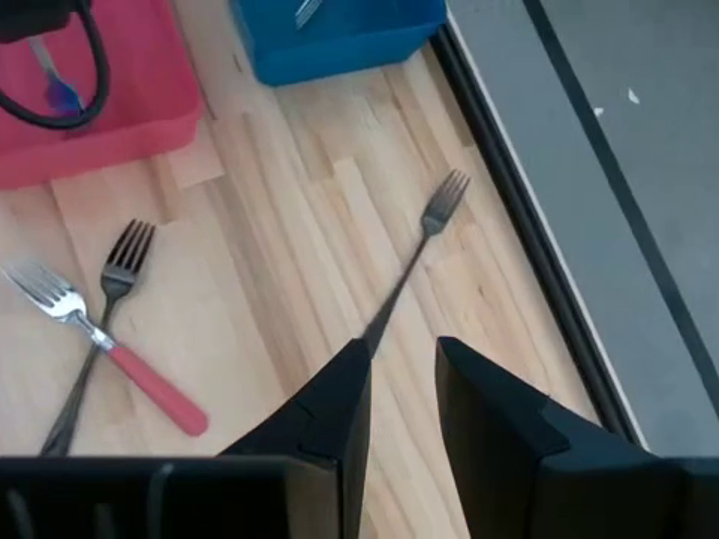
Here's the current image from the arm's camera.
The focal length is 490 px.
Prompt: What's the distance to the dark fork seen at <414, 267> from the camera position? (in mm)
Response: Measured from the camera, the dark fork seen at <414, 267> is 462 mm away.

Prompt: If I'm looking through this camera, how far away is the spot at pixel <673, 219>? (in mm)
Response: The range from the camera to the spot at pixel <673, 219> is 1631 mm.

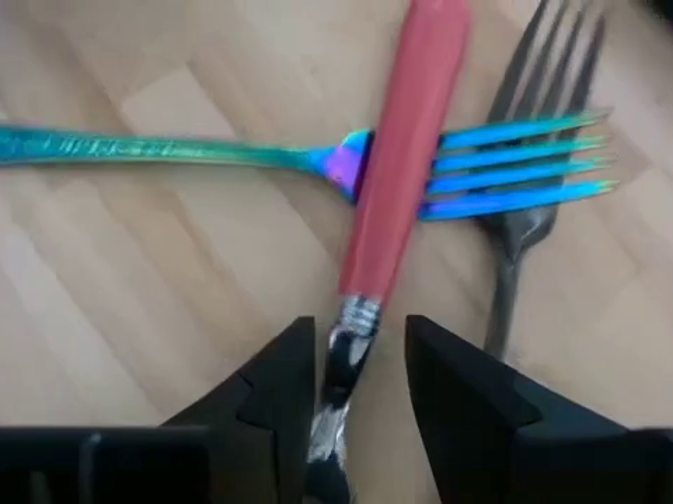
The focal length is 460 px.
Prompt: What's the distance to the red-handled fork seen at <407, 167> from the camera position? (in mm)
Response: Measured from the camera, the red-handled fork seen at <407, 167> is 115 mm away.

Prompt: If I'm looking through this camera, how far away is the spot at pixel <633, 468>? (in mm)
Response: The range from the camera to the spot at pixel <633, 468> is 40 mm.

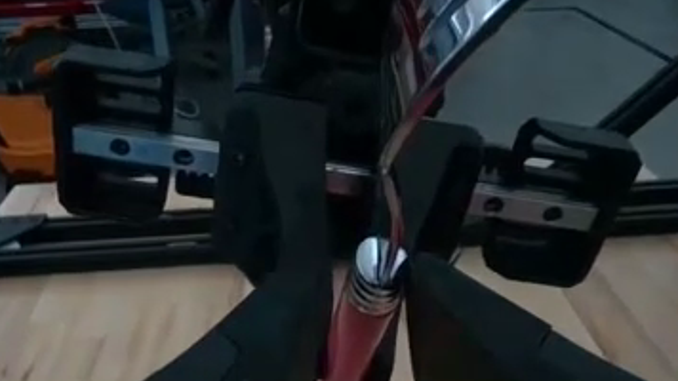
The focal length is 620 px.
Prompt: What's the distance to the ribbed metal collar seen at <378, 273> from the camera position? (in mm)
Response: Measured from the camera, the ribbed metal collar seen at <378, 273> is 113 mm away.

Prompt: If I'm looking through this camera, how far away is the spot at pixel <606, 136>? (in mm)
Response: The range from the camera to the spot at pixel <606, 136> is 204 mm.

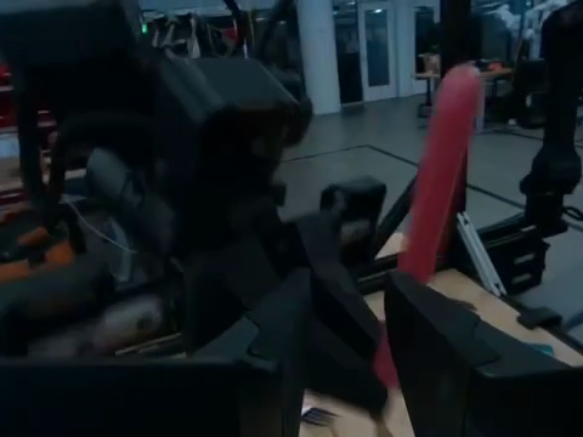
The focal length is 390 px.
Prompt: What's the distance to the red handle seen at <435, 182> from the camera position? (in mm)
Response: Measured from the camera, the red handle seen at <435, 182> is 99 mm away.

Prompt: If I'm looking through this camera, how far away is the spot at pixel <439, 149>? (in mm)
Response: The range from the camera to the spot at pixel <439, 149> is 97 mm.

